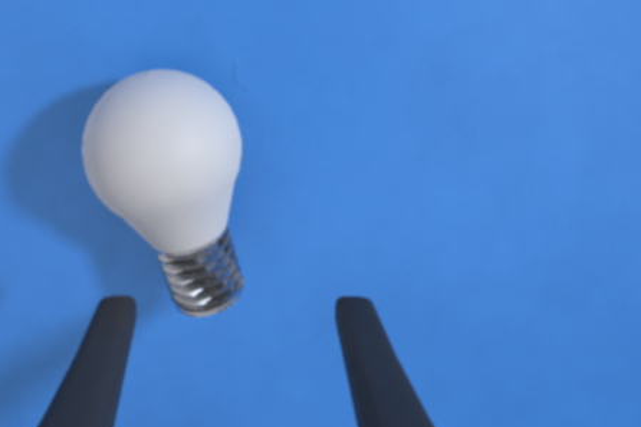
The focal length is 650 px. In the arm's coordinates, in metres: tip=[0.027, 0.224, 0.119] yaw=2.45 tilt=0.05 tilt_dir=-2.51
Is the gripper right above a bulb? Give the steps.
Bulb: at (171, 178)
Where the gripper would land: (233, 207)
Error right in the image ≈ -0.011 m
Error up in the image ≈ 0.023 m
Image right, in the arm's axes = (cos(yaw), sin(yaw)) = (cos(2.45), sin(2.45)) = (-0.770, 0.638)
Image up, in the arm's axes = (-sin(yaw), cos(yaw)) = (-0.638, -0.770)
Move = error right * image right + error up * image up = -0.011 * (-0.770, 0.638) + 0.023 * (-0.638, -0.770) = (-0.006, -0.025) m
Goal = tip + move = (0.027, 0.224) + (-0.006, -0.025) = (0.021, 0.199) m
Length of the move = sqrt((-0.006)^2 + (-0.025)^2) = 0.026 m
Lined up (within 0.02 m)? 0.026 >= 0.02, so no
